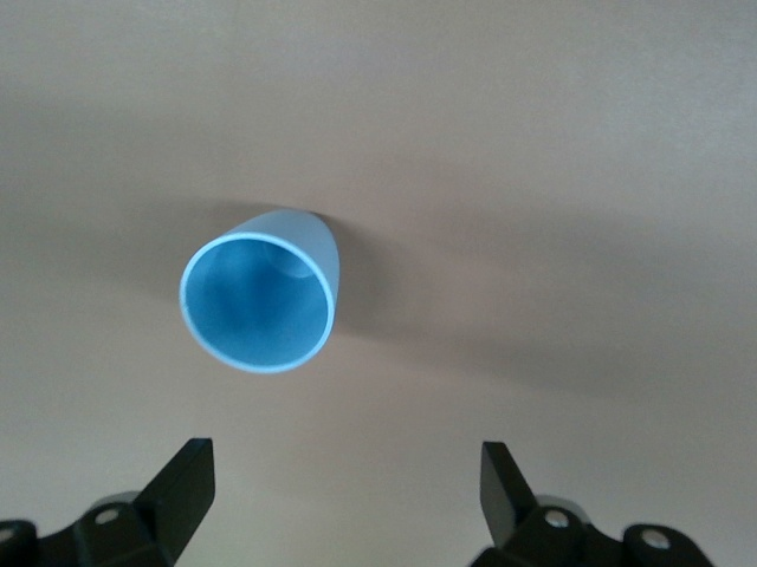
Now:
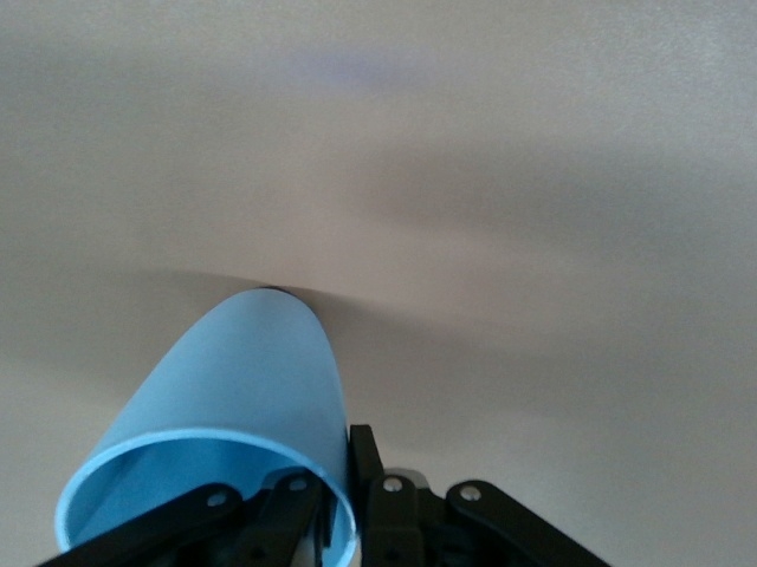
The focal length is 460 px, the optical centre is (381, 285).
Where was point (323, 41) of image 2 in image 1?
[341, 62]
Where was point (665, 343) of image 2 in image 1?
[563, 266]
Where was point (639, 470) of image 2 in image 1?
[555, 368]
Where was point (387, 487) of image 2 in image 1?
on the gripper
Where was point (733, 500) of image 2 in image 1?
[623, 393]
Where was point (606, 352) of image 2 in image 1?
[524, 272]
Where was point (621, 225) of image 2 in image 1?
[527, 181]
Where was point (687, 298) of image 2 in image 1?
[575, 234]
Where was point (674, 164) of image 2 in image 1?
[557, 142]
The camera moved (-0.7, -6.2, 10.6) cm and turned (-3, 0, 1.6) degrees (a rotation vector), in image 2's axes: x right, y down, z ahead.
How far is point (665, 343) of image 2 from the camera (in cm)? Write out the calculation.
Same point in image 1: (563, 266)
Lens distortion: small
Corrected for the turn = (563, 266) rotated by (3, 0, -1.6) degrees = (563, 237)
Parallax in y = 237 - 343 = -106 px
Pixels from centre = 237 - 285 = -48 px
Depth = (focal length * move down - pixels from centre * move ahead) / parallax = (460 * (-6.2) - (-48) * 10.6) / (-106) = (-2852 - (-508.8)) / (-106) = -2343.2 / (-106) = 22.1 cm
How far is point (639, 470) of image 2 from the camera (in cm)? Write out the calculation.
Same point in image 1: (555, 368)
Lens distortion: small
Corrected for the turn = (555, 368) rotated by (3, 0, -1.6) degrees = (556, 339)
Parallax in y = 339 - 470 = -131 px
Pixels from centre = 339 - 285 = 54 px
Depth = (focal length * move down - pixels from centre * move ahead) / parallax = (460 * (-6.2) - 54 * 10.6) / (-131) = (-2852 - 572.4) / (-131) = -3424.4 / (-131) = 26.1 cm
